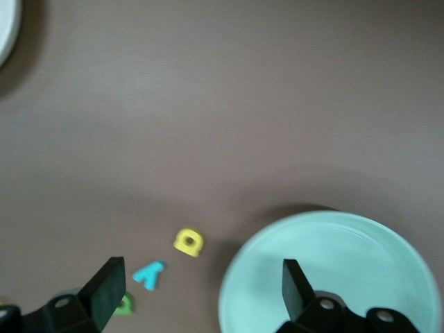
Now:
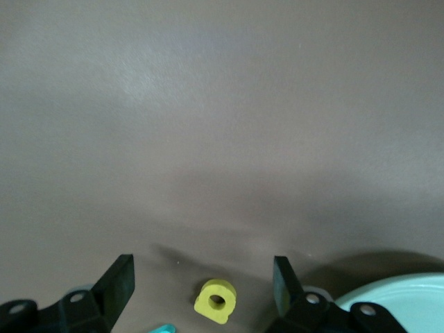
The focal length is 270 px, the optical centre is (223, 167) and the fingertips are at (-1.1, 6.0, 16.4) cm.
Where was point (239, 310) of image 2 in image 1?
[206, 248]
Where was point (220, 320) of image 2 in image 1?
[193, 254]
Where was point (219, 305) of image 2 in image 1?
[191, 244]
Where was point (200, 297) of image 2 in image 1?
[178, 238]
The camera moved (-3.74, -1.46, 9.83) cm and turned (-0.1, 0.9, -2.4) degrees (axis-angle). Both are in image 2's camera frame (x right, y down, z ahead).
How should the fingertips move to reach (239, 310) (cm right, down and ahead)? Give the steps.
Match in image 1: (206, 248)
Lens distortion: small
Corrected for the turn = (206, 248) rotated by (0.1, -0.9, 2.4) degrees = (198, 247)
Shift in y = 247 - 310 = -63 px
Pixels from centre = 247 - 167 = 80 px
Depth = (focal length * move down - pixels from centre * move ahead) / shift = (270 * (-1.46) - 80 * 9.83) / (-63) = (-394.2 - 786.4) / (-63) = -1180.6 / (-63) = 18.7 cm
Right of the camera = (x - centre x) * depth / focal length = (239 - 223) * 18.7 / 270 = 1.1 cm
Down from the camera = (y - centre y) * depth / focal length = (310 - 167) * 18.7 / 270 = 9.9 cm
Offset = (right, down, depth) - fingertips = (1.1, 9.9, 18.7) - (-1.1, 6.0, 16.4) = (2.2, 3.9, 2.3) cm
Between the fingers? no
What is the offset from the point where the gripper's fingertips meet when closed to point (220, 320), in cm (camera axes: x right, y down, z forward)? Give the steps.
Match in image 1: (193, 254)
Lens distortion: small
Corrected for the turn = (193, 254) rotated by (0.1, -0.9, 2.4) degrees = (185, 252)
Shift in y = 252 - 320 = -68 px
Pixels from centre = 252 - 167 = 85 px
Depth = (focal length * move down - pixels from centre * move ahead) / shift = (270 * (-1.46) - 85 * 9.83) / (-68) = (-394.2 - 835.55) / (-68) = -1229.75 / (-68) = 18.1 cm
Right of the camera = (x - centre x) * depth / focal length = (220 - 223) * 18.1 / 270 = -0.2 cm
Down from the camera = (y - centre y) * depth / focal length = (320 - 167) * 18.1 / 270 = 10.3 cm
Offset = (right, down, depth) - fingertips = (-0.2, 10.3, 18.1) - (-1.1, 6.0, 16.4) = (0.9, 4.3, 1.7) cm
Between the fingers? no
